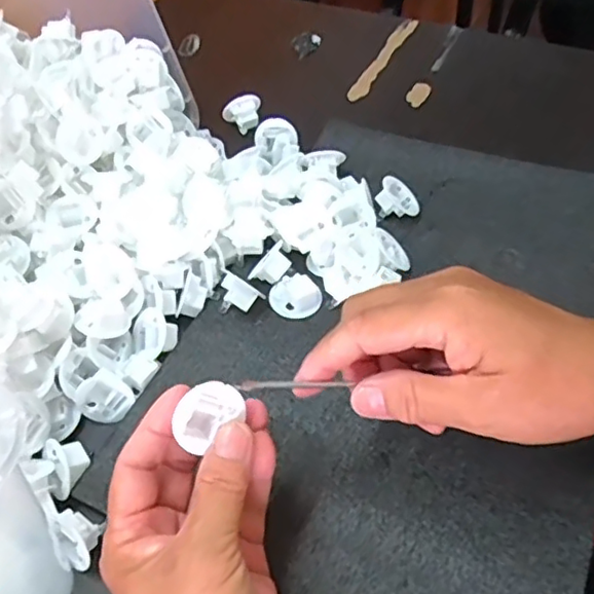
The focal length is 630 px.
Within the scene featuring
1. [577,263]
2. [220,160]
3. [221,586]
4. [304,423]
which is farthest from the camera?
[220,160]

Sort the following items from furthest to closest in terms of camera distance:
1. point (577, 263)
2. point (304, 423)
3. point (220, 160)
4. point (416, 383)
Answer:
1. point (220, 160)
2. point (577, 263)
3. point (304, 423)
4. point (416, 383)

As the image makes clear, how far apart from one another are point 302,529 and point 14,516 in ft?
0.45

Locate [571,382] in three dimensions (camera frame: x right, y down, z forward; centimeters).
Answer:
(10.5, 3.3, 24.1)

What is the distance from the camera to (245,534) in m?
0.29

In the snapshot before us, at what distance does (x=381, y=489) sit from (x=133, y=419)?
14.7 centimetres

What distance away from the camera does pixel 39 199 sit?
418mm

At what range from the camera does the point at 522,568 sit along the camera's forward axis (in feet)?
0.96

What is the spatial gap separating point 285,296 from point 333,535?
150 mm

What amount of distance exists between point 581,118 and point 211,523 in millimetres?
466

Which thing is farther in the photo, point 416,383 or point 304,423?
point 304,423

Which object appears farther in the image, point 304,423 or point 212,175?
point 212,175

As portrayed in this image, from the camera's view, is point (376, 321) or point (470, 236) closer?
point (376, 321)

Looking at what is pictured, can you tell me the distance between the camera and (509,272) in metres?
0.42

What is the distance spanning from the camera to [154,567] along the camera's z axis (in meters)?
0.25

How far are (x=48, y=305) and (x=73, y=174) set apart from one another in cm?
11.2

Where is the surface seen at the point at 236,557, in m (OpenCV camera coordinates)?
(-0.024, 0.102, 0.247)

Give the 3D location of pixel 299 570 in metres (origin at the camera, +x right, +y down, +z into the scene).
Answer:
(0.001, 0.132, 0.304)

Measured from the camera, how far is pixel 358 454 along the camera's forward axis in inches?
13.30

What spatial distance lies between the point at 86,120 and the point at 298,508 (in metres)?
0.29

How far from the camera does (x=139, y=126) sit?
0.46m

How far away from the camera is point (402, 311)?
0.839 feet

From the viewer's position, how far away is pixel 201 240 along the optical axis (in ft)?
1.36
